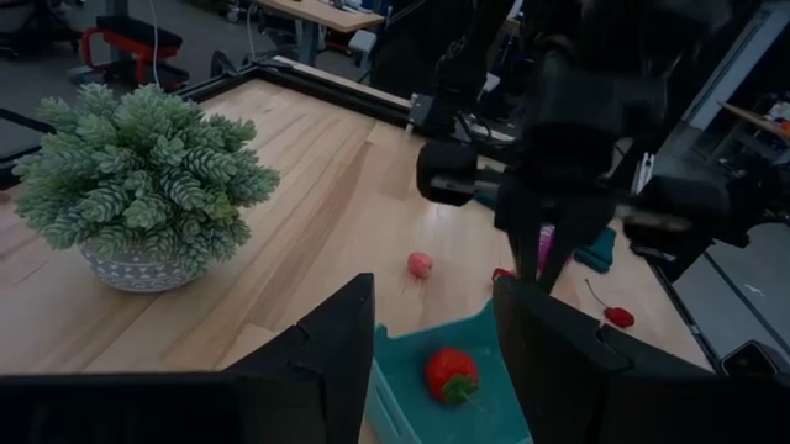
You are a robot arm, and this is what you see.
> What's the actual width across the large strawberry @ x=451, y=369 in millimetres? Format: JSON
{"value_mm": 39}
